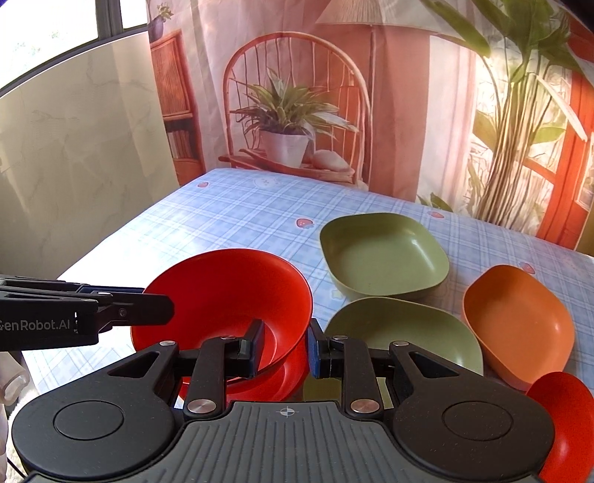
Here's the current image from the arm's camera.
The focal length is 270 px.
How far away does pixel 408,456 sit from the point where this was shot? 1.6 inches
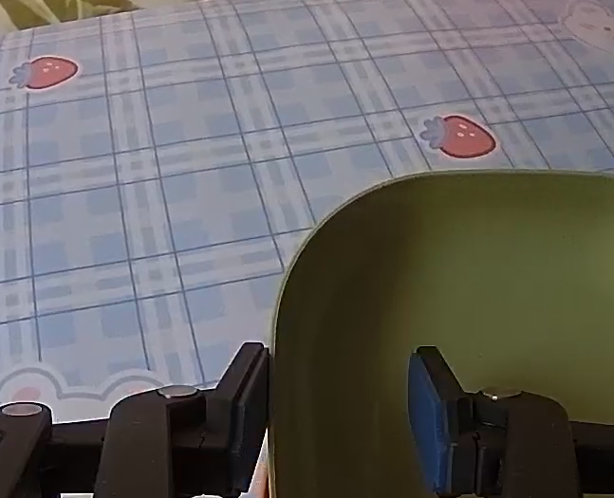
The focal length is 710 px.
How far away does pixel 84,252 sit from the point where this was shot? 9.5 inches
